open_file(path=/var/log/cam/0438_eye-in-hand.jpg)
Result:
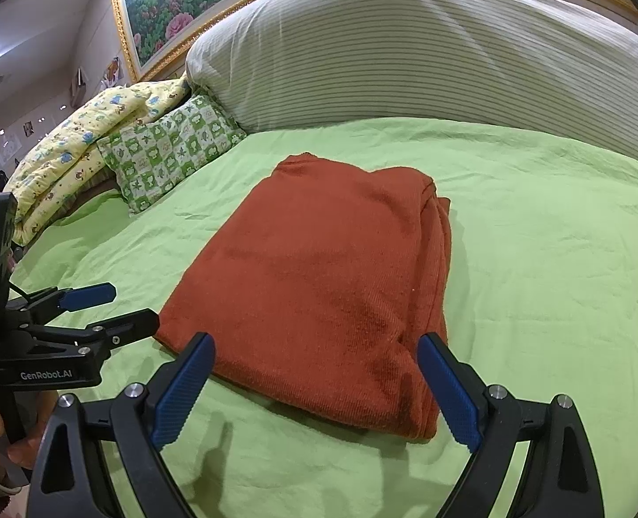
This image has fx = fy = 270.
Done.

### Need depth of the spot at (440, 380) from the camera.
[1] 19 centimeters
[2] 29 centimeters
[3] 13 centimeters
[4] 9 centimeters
[4] 9 centimeters

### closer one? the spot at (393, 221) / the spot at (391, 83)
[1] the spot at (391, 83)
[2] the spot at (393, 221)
[2] the spot at (393, 221)

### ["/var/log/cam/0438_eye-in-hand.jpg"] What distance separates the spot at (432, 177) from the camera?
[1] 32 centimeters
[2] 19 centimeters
[1] 32 centimeters

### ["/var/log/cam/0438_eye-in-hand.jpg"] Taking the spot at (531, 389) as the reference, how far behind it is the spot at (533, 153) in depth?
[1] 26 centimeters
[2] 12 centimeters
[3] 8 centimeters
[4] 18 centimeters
[4] 18 centimeters

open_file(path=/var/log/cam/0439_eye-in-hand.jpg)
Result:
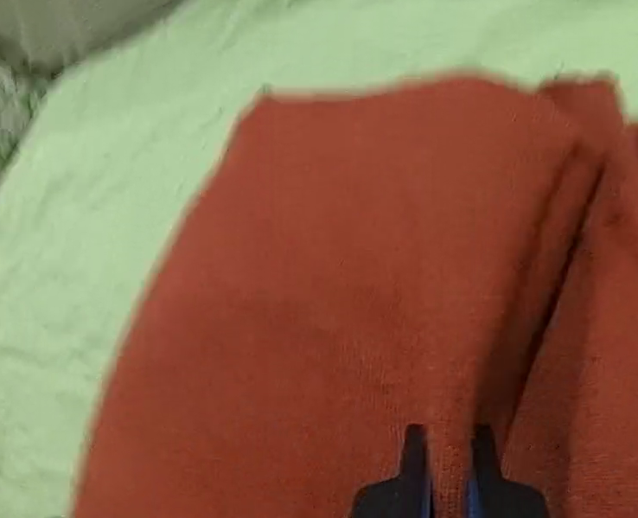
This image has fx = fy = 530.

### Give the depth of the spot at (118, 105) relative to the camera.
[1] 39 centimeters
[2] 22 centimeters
[1] 39 centimeters

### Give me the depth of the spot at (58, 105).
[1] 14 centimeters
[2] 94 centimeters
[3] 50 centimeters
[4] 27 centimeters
[3] 50 centimeters

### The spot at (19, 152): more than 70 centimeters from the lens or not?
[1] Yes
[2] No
[2] No

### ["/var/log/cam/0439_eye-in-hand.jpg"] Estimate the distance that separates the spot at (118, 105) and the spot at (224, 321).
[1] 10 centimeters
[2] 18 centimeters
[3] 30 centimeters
[3] 30 centimeters

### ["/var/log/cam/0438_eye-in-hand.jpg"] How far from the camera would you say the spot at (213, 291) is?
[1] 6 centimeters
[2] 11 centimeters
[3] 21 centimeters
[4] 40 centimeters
[3] 21 centimeters

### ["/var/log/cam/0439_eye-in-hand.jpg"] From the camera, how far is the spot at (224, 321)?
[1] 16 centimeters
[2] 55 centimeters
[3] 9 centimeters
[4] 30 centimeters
[1] 16 centimeters

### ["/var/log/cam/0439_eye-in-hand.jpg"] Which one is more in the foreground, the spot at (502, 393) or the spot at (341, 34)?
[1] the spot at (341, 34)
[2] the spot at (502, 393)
[2] the spot at (502, 393)

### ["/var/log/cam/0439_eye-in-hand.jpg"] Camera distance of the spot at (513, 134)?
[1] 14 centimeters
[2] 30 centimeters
[1] 14 centimeters

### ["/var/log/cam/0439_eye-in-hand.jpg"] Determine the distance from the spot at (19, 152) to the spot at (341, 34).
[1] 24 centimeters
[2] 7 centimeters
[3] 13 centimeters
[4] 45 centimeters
[4] 45 centimeters

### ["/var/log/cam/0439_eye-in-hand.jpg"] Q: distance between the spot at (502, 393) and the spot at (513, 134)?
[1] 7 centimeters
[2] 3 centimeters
[1] 7 centimeters

